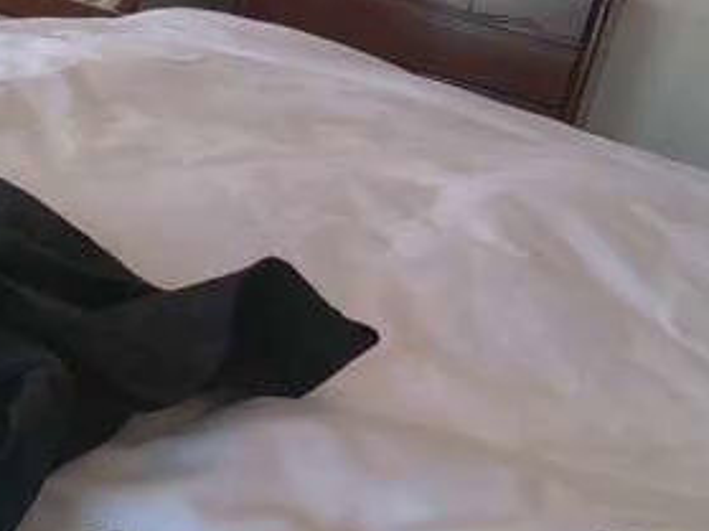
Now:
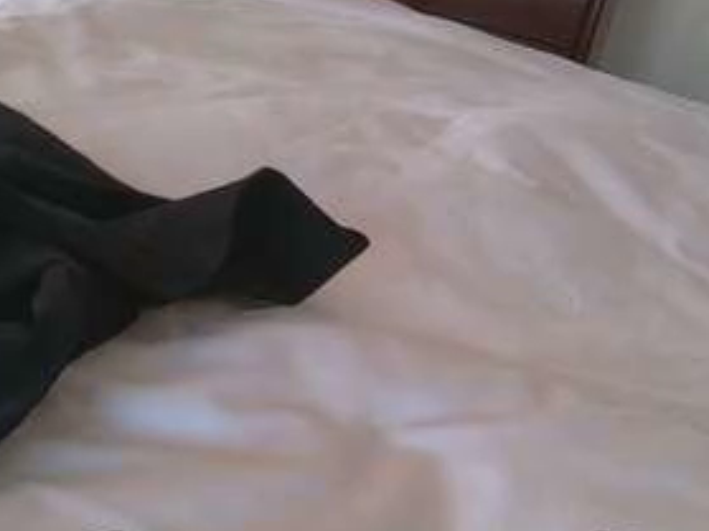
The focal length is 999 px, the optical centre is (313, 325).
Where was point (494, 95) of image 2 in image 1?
[485, 160]
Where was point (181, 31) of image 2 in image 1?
[171, 95]
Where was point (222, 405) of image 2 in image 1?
[204, 509]
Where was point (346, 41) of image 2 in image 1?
[337, 105]
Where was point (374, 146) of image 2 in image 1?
[365, 216]
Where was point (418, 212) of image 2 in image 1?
[409, 287]
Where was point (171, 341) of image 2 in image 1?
[152, 436]
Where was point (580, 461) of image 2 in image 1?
out of view
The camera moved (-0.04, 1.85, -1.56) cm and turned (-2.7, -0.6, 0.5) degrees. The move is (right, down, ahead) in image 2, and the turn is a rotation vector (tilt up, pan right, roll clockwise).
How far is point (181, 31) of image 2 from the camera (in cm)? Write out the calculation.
In image 1: (171, 95)
Lens distortion: small
Corrected for the turn = (171, 95) rotated by (2.7, 0.6, -0.5) degrees = (178, 46)
Parallax in y = 46 - 31 = 15 px
Pixels from centre = 46 - 325 = -279 px
Depth = (focal length * move down - pixels from centre * move ahead) / parallax = (999 * 1.85 - (-279) * (-1.56)) / 15 = (1848.15 - 435.24) / 15 = 1412.91 / 15 = 94.2 cm
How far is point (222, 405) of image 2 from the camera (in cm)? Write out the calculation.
In image 1: (204, 509)
Lens distortion: small
Corrected for the turn = (204, 509) rotated by (2.7, 0.6, -0.5) degrees = (217, 461)
Parallax in y = 461 - 405 = 56 px
Pixels from centre = 461 - 325 = 136 px
Depth = (focal length * move down - pixels from centre * move ahead) / parallax = (999 * 1.85 - 136 * (-1.56)) / 56 = (1848.15 - (-212.16)) / 56 = 2060.31 / 56 = 36.8 cm
